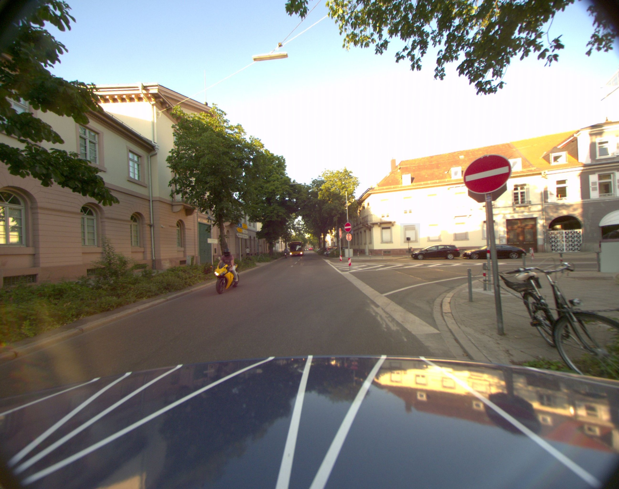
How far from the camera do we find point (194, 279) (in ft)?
35.5

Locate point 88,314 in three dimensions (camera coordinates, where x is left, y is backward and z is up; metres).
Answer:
(5.54, -5.41, -1.68)

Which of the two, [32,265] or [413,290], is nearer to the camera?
[413,290]

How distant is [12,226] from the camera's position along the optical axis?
905 centimetres

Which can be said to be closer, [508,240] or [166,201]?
[166,201]

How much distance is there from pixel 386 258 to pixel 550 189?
17294 millimetres

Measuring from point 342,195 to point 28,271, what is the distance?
86.5ft

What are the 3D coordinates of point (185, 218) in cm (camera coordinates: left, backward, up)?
(1134, -1963, 255)

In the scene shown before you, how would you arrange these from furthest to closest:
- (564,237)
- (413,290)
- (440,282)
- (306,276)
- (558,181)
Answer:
1. (564,237)
2. (558,181)
3. (306,276)
4. (440,282)
5. (413,290)

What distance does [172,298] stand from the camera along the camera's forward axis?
26.0 feet

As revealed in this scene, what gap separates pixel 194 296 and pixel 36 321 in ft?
14.1

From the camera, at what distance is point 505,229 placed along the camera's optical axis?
23.3 meters

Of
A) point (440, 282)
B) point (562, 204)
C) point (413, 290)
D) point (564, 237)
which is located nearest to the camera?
point (413, 290)

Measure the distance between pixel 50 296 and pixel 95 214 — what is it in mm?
8612

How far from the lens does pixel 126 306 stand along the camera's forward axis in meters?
6.65

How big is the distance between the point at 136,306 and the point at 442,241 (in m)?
28.2

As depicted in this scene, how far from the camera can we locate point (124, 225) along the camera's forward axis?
546 inches

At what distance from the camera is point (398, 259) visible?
2372cm

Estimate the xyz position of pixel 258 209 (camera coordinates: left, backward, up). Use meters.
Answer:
(6.87, -28.67, 4.87)

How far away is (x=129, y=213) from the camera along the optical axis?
560 inches

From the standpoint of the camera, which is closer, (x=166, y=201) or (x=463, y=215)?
(x=166, y=201)

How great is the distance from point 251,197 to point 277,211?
9774mm

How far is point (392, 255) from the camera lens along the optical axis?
1089 inches
